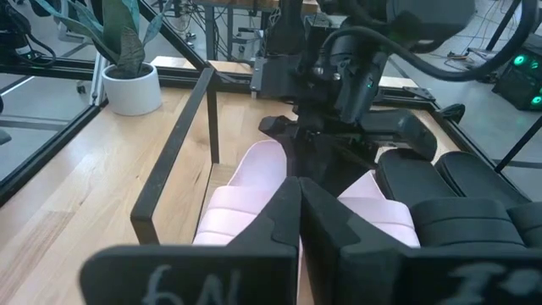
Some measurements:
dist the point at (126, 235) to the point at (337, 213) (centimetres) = 32
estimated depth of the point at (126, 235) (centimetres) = 32
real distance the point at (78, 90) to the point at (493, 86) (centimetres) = 429
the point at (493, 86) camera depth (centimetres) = 322
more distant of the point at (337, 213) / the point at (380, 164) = point at (380, 164)
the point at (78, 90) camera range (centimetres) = 210
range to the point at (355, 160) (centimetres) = 25
